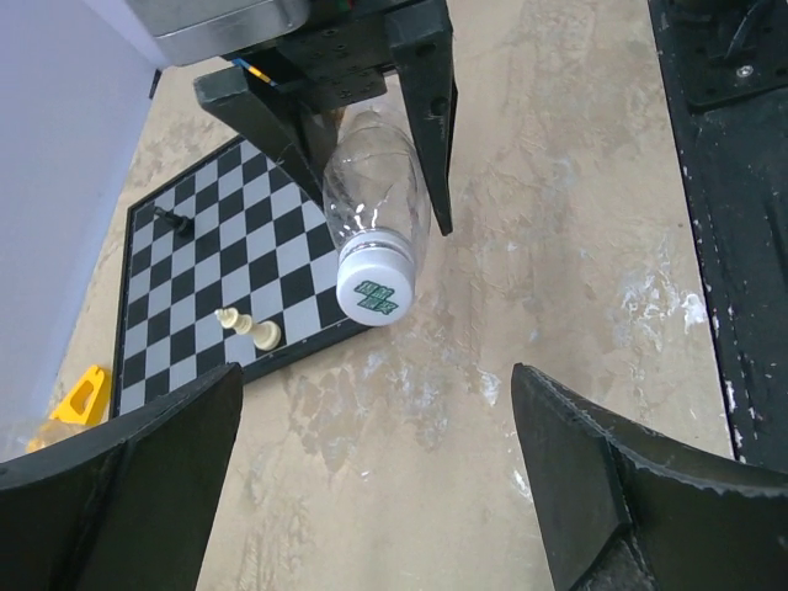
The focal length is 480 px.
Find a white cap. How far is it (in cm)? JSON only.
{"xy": [376, 277], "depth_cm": 17.5}
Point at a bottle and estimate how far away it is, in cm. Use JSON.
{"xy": [376, 202], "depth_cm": 20.0}
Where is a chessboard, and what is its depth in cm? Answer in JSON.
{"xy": [255, 253], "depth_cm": 48.0}
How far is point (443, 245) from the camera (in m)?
0.406
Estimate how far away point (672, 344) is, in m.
0.300
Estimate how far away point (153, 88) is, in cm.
81.9
